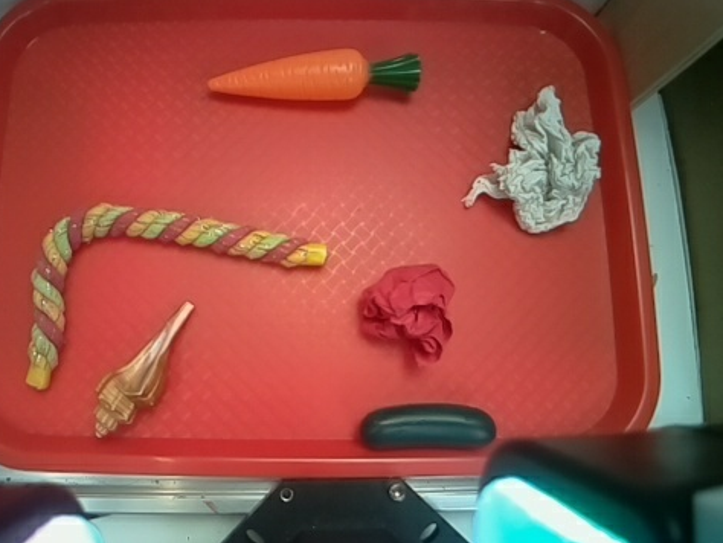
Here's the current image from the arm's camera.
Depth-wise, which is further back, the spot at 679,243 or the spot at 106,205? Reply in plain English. The spot at 679,243 is more distant.
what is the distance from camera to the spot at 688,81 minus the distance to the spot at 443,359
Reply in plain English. 4.9 cm more distance.
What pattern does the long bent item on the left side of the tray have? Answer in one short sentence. It has twisted, candy-like stripes in pink, green and yellow-orange.
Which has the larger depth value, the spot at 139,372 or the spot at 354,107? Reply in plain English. Looks like the spot at 354,107.
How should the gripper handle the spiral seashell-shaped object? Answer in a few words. Grip gently around its wider part.
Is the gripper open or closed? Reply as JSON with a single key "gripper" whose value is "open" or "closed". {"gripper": "open"}
